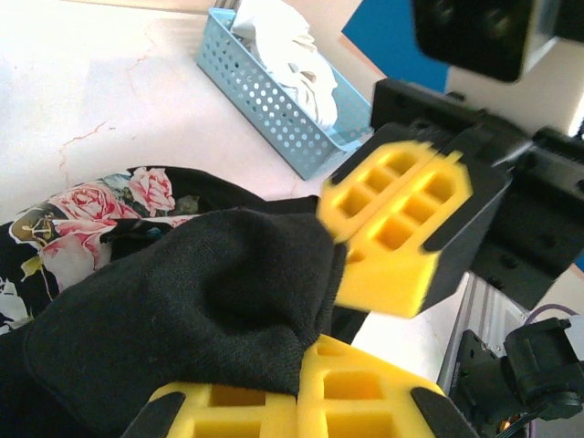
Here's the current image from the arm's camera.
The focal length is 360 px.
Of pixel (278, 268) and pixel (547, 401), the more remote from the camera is pixel (547, 401).
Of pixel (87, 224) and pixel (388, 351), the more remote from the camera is pixel (388, 351).
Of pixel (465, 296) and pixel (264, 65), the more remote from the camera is pixel (465, 296).
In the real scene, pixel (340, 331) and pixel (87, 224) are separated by 27 centimetres, point to point.
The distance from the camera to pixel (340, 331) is 38 centimetres.
